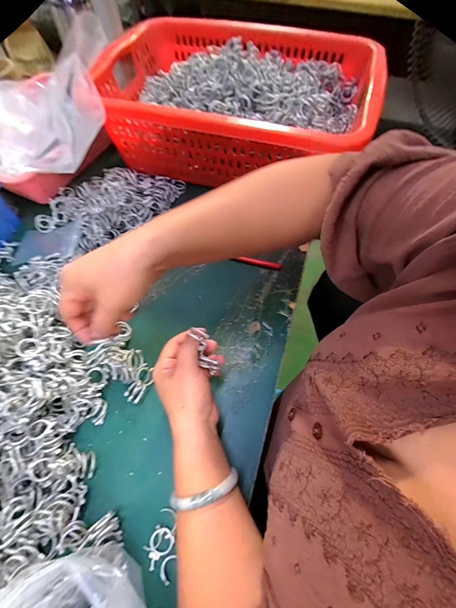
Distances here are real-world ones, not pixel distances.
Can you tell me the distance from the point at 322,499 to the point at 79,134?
507mm

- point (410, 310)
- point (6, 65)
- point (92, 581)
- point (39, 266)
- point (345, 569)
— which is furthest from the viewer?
point (6, 65)

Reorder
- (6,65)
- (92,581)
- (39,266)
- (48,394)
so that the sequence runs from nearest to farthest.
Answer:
1. (92,581)
2. (48,394)
3. (39,266)
4. (6,65)

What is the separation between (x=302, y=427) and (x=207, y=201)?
0.221 metres

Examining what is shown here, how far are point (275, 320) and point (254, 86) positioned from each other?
1.115 feet

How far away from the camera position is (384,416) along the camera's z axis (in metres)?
0.193

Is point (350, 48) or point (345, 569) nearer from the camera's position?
point (345, 569)

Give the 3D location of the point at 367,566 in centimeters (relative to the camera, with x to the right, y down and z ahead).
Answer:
(7.5, 14.1, 15.2)

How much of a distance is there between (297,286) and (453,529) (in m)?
0.323

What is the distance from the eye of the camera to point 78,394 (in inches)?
13.19

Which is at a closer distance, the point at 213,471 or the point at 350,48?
the point at 213,471

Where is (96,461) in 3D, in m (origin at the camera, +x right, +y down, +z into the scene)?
(-0.151, 0.181, 0.324)

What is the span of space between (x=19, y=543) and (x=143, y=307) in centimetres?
28.1

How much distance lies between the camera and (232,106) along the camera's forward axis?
1.313 ft

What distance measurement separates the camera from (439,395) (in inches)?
6.73

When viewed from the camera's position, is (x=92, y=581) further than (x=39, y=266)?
No

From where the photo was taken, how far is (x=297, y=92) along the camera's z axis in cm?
42.1

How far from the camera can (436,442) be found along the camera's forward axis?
0.173 metres

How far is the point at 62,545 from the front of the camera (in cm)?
27.4

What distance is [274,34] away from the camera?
487 mm

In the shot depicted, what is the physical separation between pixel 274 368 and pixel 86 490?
0.255 m

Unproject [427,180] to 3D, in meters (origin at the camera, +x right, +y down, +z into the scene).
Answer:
(0.145, -0.090, 0.205)

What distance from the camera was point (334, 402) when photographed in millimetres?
213
